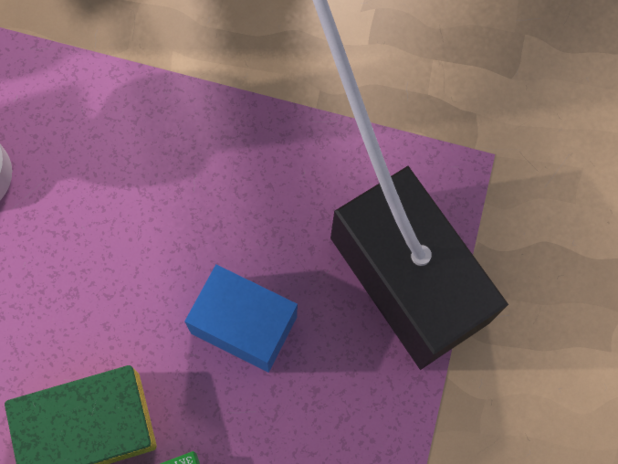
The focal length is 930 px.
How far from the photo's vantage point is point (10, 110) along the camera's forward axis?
0.795 m

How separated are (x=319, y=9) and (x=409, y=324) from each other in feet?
0.827

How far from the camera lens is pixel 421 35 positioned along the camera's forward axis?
82.5 cm

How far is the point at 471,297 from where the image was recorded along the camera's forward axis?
67.7 centimetres

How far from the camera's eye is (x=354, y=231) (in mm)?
690

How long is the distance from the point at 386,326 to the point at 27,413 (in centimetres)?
27.9

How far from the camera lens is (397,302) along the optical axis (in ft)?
2.223

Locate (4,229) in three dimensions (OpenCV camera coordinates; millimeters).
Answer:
(-247, -2, 764)

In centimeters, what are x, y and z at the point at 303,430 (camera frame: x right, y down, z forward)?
(-0.4, 15.3, 72.2)

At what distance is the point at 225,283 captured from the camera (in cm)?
70.5

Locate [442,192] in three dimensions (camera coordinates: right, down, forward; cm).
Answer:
(11.2, -3.3, 78.1)

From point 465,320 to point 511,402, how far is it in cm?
10.3

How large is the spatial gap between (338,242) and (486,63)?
0.218m

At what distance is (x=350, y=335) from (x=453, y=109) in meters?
0.218

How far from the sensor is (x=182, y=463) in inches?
27.03

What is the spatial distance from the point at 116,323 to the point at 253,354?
0.410ft

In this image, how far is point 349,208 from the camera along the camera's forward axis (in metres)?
0.695

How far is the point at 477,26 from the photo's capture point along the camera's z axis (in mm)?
829
